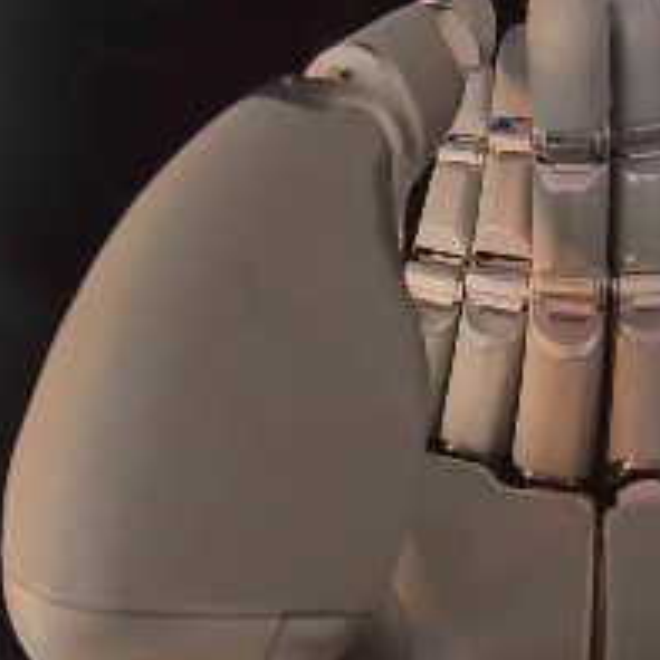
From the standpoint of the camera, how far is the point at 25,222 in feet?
2.48

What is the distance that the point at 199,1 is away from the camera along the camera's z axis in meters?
0.66

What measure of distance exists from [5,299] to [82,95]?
34.7 centimetres

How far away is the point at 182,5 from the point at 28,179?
0.42m

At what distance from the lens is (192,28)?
25.91 inches

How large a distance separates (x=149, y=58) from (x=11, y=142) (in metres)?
0.40

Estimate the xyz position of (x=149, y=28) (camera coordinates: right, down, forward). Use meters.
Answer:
(-0.331, -0.412, 0.695)

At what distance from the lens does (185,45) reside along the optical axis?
657mm

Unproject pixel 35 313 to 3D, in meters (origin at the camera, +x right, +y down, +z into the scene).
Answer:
(-0.516, 0.002, 0.717)

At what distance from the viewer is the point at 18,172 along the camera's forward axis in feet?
2.58

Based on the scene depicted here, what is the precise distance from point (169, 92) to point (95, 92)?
194 mm

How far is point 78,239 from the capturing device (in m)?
0.69

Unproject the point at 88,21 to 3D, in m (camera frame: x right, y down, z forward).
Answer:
(-0.509, -0.476, 0.766)

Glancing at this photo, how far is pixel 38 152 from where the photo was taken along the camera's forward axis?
0.77m

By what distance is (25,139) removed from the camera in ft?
2.60

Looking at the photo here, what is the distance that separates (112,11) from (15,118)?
0.31 meters

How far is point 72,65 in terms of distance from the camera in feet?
2.51
